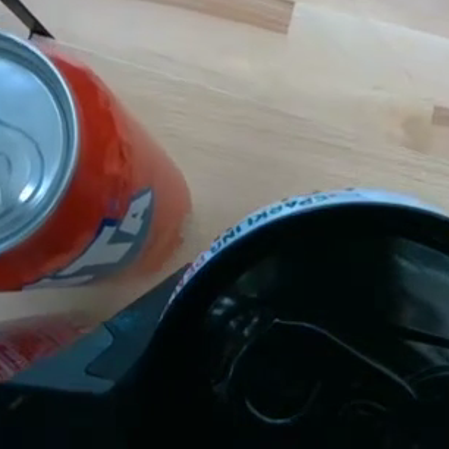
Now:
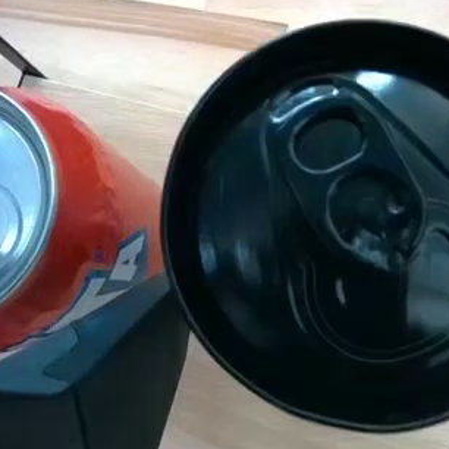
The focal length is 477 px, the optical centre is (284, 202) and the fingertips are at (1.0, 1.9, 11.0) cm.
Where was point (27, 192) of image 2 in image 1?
[50, 141]
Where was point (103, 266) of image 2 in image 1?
[115, 215]
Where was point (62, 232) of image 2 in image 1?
[81, 180]
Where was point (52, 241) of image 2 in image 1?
[71, 188]
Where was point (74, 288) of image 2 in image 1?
[87, 234]
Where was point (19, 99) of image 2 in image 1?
[46, 52]
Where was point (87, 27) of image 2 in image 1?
out of view
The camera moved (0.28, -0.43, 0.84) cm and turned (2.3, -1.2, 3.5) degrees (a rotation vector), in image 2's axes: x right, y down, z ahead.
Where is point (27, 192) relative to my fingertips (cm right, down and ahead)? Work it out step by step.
Same point in image 1: (50, 141)
Lens distortion: small
Corrected for the turn = (50, 141) rotated by (-2.3, 1.2, -3.5) degrees = (60, 175)
Shift in x = 60 - 27 = 33 px
Pixels from centre = 60 - 284 = -224 px
Depth = (focal length * move right - pixels from centre * move ahead) / shift = (477 * 0.28 - (-224) * 0.84) / 33 = (133.56 - (-188.16)) / 33 = 321.72 / 33 = 9.7 cm
Right of the camera = (x - centre x) * depth / focal length = (27 - 284) * 9.7 / 477 = -5.2 cm
Down from the camera = (y - centre y) * depth / focal length = (192 - 202) * 9.7 / 477 = -0.2 cm
Offset = (right, down, depth) - fingertips = (-5.2, -0.2, 9.7) - (1.0, 1.9, 11.0) = (-6.2, -2.1, -1.3) cm
Between the fingers? no
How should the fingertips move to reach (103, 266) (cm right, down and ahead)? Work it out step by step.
Same point in image 1: (115, 215)
Lens distortion: small
Corrected for the turn = (115, 215) rotated by (-2.3, 1.2, -3.5) degrees = (127, 244)
Shift in x = 127 - 103 = 24 px
Pixels from centre = 127 - 284 = -157 px
Depth = (focal length * move right - pixels from centre * move ahead) / shift = (477 * 0.28 - (-157) * 0.84) / 24 = (133.56 - (-131.88)) / 24 = 265.44 / 24 = 11.1 cm
Right of the camera = (x - centre x) * depth / focal length = (103 - 284) * 11.1 / 477 = -4.2 cm
Down from the camera = (y - centre y) * depth / focal length = (266 - 202) * 11.1 / 477 = 1.5 cm
Offset = (right, down, depth) - fingertips = (-4.2, 1.5, 11.1) - (1.0, 1.9, 11.0) = (-5.2, -0.4, 0.1) cm
Between the fingers? no
